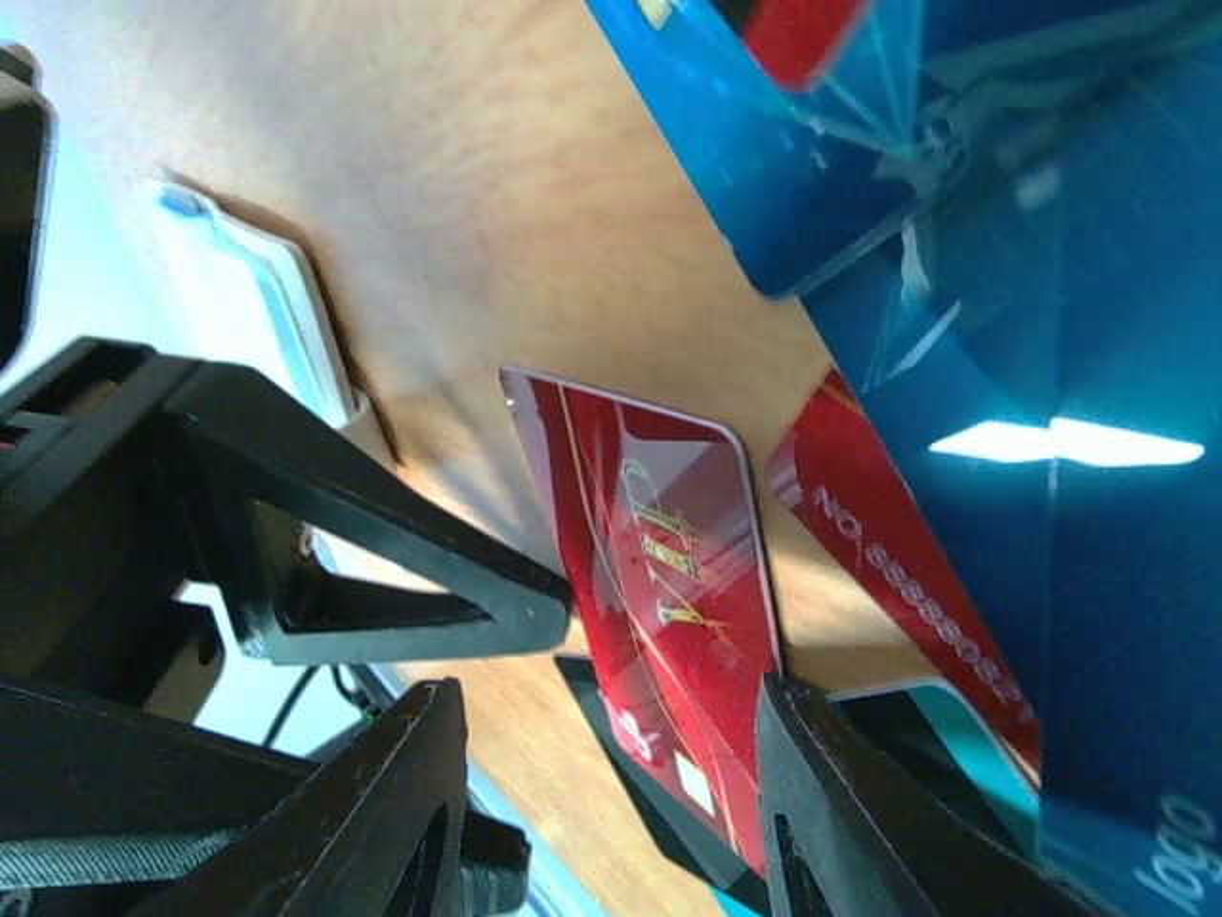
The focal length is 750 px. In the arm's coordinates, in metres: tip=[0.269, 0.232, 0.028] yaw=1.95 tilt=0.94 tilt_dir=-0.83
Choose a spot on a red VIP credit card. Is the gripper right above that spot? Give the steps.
Red VIP credit card: pixel (673, 574)
Spot straight below the gripper: (713, 644)
Gap right in the image ≈ -0.009 m
Gap up in the image ≈ 0.006 m
Image right, in the arm's axes = (cos(yaw), sin(yaw)) = (cos(1.95), sin(1.95)) = (-0.370, 0.929)
Image up, in the arm's axes = (-sin(yaw), cos(yaw)) = (-0.929, -0.370)
Move = gap right × image right + gap up × image up = -0.009 × (-0.370, 0.929) + 0.006 × (-0.929, -0.370) = (-0.002, -0.011) m
New position = tip + move = (0.269, 0.232) + (-0.002, -0.011) = (0.267, 0.221) m
Length of the move = √((-0.002)² + (-0.011)²) = 0.011 m
Lined up (within 0.02 m)? 0.011 < 0.02, so yes
